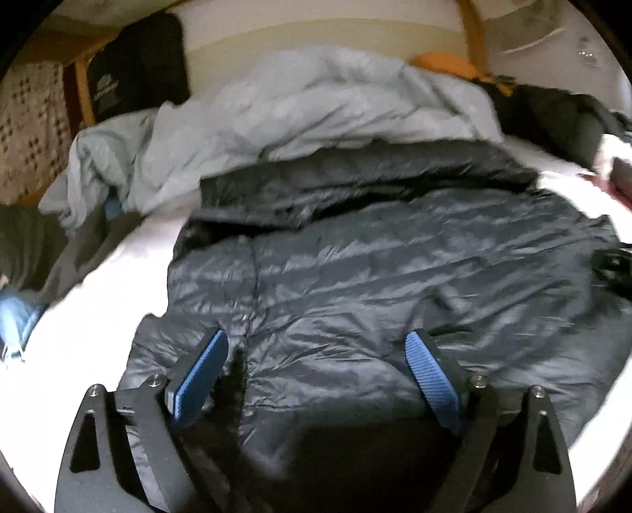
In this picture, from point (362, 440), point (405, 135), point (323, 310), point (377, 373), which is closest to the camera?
point (362, 440)

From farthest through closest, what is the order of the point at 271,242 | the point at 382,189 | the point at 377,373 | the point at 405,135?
the point at 405,135 → the point at 382,189 → the point at 271,242 → the point at 377,373

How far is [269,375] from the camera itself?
126 mm

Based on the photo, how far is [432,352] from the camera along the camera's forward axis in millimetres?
88

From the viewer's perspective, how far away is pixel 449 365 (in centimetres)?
7.7

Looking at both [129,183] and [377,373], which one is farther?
[129,183]

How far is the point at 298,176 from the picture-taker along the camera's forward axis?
0.301 metres

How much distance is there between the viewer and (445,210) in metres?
0.226

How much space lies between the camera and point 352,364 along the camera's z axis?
0.119 m

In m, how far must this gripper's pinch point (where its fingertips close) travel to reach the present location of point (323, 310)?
0.024

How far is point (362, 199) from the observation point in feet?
0.861

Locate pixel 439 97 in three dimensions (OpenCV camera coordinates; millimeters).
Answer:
(387, -513, 543)

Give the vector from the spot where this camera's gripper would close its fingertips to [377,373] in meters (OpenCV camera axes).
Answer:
(0.032, 0.021, -0.020)

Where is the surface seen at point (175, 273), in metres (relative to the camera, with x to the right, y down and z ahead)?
(-0.131, 0.009, 0.203)

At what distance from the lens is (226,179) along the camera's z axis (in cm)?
31.5

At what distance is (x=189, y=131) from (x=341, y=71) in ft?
1.446

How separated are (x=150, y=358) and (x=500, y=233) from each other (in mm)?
300

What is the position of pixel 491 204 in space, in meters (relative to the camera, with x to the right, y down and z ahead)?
(0.205, -0.068, 0.219)

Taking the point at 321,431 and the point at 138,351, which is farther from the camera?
the point at 138,351

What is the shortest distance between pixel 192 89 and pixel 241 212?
958 millimetres

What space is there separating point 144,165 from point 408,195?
61.9 cm

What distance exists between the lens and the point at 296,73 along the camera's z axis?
0.482 metres

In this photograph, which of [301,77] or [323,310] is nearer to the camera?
[323,310]

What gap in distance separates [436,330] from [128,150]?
74.3 centimetres

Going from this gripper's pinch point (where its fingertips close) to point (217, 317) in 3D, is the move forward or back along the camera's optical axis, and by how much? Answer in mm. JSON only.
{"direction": "forward", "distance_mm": 33}

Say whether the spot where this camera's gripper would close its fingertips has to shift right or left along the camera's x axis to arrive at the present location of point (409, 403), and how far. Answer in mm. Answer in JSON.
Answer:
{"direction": "right", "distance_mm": 44}

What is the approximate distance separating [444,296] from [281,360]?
0.366ft
